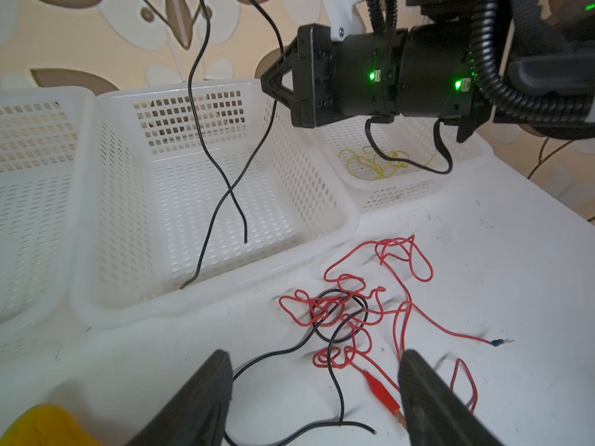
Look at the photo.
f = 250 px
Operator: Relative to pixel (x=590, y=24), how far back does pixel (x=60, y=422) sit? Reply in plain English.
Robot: Around 11.0 cm, I think.
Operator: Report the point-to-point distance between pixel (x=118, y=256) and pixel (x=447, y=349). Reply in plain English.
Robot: Close to 38.1 cm.
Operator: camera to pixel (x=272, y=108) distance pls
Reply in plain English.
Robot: The camera is 40.4 cm from pixel (x=272, y=108).
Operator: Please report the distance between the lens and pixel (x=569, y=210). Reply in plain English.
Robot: Roughly 44.1 cm from the viewpoint.
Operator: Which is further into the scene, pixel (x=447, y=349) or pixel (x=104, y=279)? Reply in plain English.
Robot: Pixel (x=447, y=349), by depth.
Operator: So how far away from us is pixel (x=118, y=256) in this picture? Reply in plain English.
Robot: Pixel (x=118, y=256) sits about 26.7 cm away.
